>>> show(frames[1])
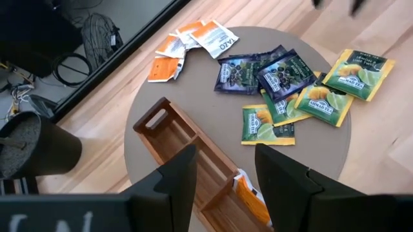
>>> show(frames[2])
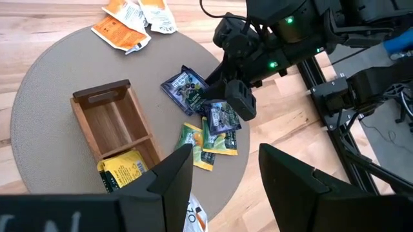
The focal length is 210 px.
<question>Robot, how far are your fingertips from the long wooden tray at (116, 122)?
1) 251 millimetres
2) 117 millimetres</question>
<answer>1) 251 millimetres</answer>
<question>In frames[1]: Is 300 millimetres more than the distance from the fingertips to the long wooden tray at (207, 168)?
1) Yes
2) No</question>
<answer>1) Yes</answer>
